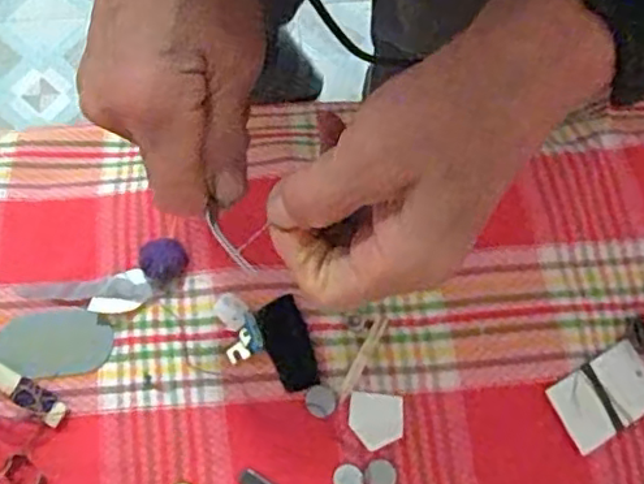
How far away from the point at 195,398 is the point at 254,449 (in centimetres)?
4.7

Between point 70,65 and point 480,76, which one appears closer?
point 480,76

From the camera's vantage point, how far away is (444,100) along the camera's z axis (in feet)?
0.82

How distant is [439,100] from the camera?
0.819ft

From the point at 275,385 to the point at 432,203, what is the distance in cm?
25.1

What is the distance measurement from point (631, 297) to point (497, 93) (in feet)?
1.01

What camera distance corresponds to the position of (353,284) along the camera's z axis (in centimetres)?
27.7

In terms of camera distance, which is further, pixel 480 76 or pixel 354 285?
pixel 354 285

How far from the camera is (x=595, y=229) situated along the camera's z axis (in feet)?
1.70

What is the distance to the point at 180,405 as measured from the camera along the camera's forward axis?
18.45 inches

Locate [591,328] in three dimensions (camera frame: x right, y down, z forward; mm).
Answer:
(171, 53, 499)

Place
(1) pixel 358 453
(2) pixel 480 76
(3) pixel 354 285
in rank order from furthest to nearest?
(1) pixel 358 453
(3) pixel 354 285
(2) pixel 480 76

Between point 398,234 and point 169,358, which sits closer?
point 398,234

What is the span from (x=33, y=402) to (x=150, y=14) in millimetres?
298

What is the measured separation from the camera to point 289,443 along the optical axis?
465 mm

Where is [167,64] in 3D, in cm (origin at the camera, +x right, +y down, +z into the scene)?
(-5.6, -6.4, 25.6)

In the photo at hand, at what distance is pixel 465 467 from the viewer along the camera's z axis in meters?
0.48

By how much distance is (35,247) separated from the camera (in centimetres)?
49.4

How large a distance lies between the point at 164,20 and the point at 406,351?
0.964ft

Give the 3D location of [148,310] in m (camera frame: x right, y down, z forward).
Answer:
(-0.114, 0.044, 0.480)

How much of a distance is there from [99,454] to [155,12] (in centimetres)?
30.4

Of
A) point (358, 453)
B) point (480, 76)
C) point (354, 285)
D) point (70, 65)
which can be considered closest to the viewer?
point (480, 76)

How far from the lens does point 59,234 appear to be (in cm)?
50.0
